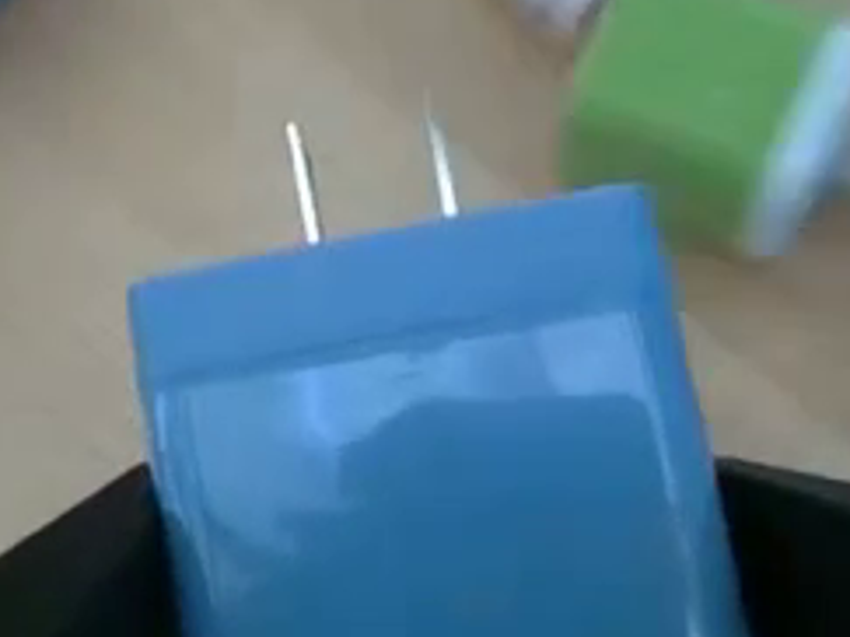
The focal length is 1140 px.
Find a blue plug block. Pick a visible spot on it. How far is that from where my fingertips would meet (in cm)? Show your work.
Where the fingertips would meet: at (456, 516), depth ≈ 10.9 cm
Blue plug block: at (452, 537), depth ≈ 8.7 cm
Forward = object depth - fingertip depth = 8.7 - 10.9 = -2.2 cm
Right of the fingertips ≈ -0.2 cm
Down from the fingertips ≈ -0.2 cm
Straight-line distance = √(forward² + right² + down²) = √((-2.2)² + (-0.2)² + (-0.2)²) = 2.2 cm
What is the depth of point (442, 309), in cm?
9.0
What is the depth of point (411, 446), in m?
0.088
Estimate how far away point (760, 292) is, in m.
0.186
